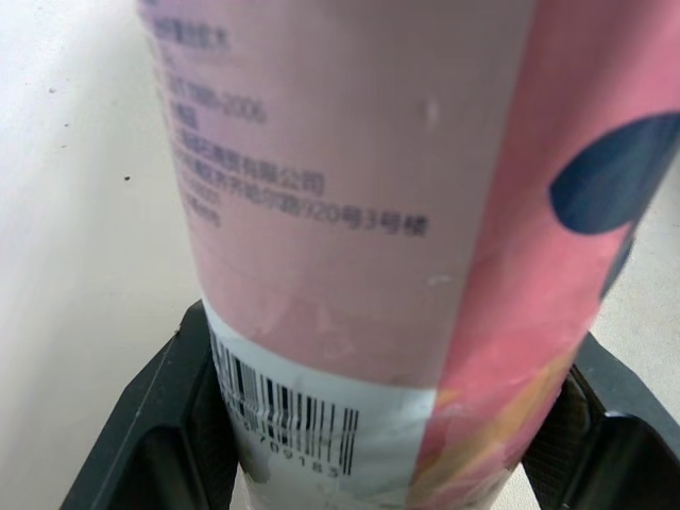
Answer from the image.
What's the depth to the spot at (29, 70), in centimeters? That's 18.1 centimeters.
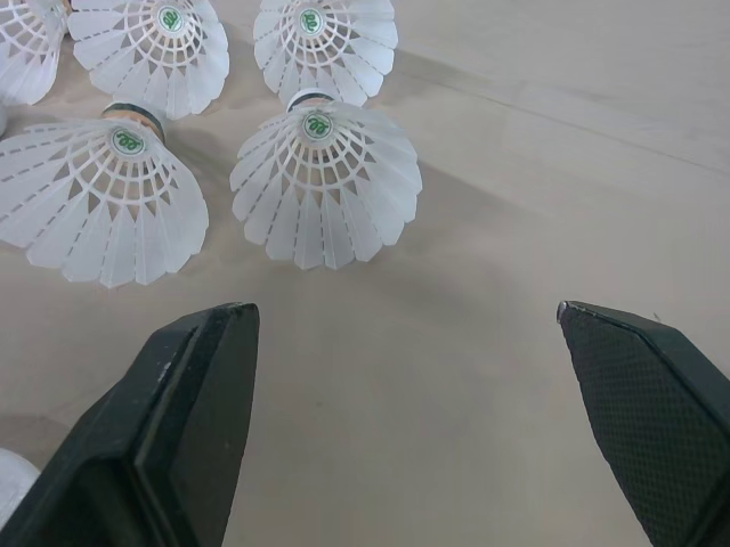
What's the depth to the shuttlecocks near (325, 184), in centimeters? That's 17.1 centimeters.
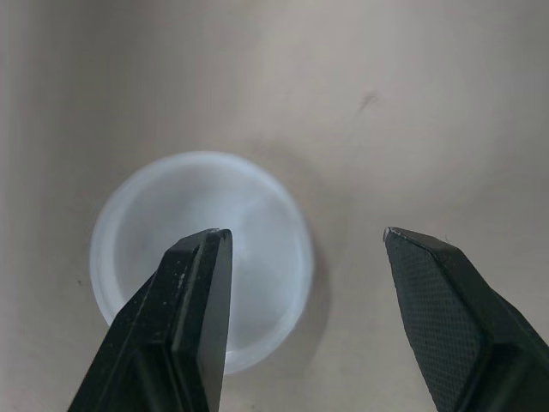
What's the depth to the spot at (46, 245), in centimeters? That's 11.5 centimeters.
